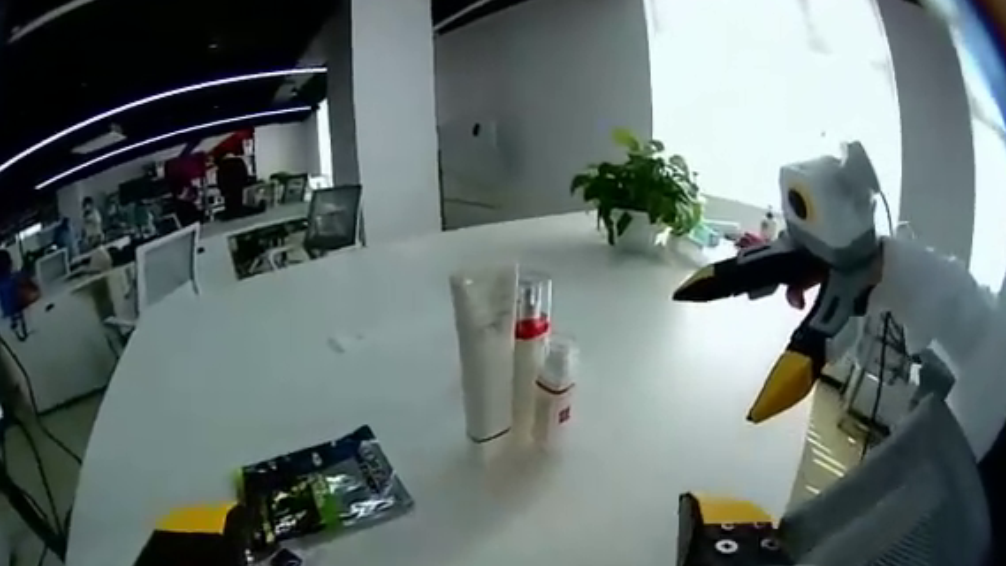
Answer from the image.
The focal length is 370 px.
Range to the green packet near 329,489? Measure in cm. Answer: It's roughly 30.7 cm from the lens.
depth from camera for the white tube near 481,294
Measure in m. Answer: Around 0.270 m.
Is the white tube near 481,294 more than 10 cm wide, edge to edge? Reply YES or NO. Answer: NO
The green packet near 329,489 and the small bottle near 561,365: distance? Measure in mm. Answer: Close to 235 mm.
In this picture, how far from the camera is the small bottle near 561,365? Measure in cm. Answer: Maybe 30.1 cm.
